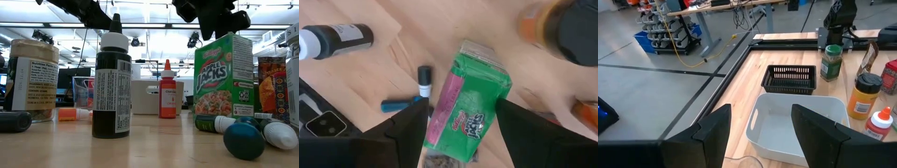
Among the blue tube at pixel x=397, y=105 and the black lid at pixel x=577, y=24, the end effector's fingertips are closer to the black lid.
